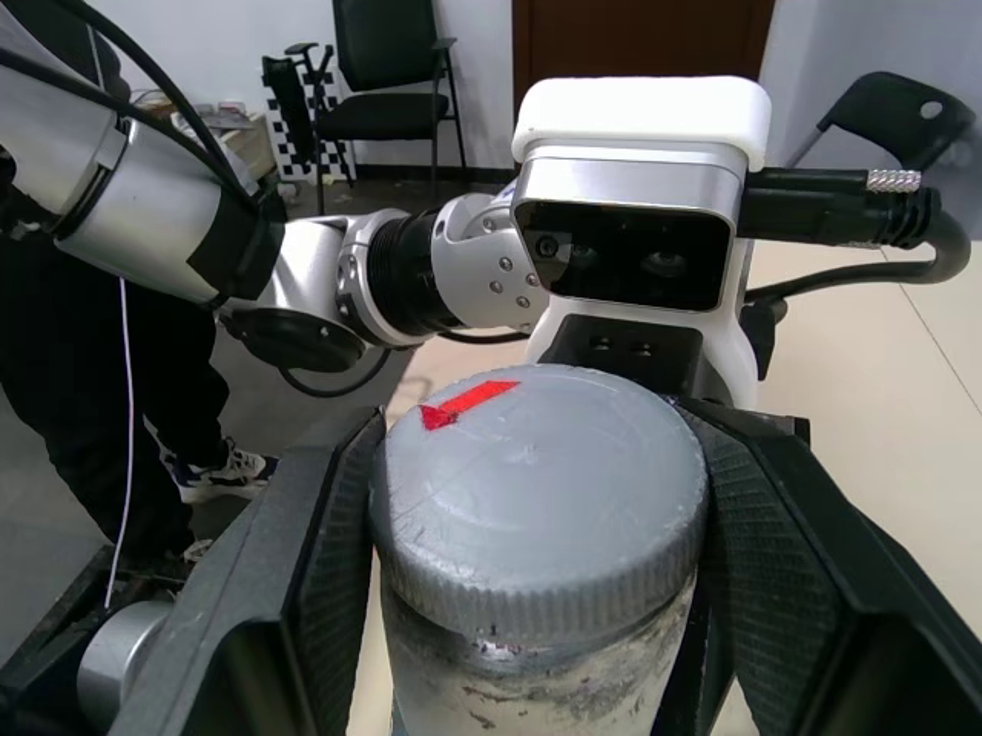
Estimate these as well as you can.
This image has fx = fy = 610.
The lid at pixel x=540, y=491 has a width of 0.043 m.
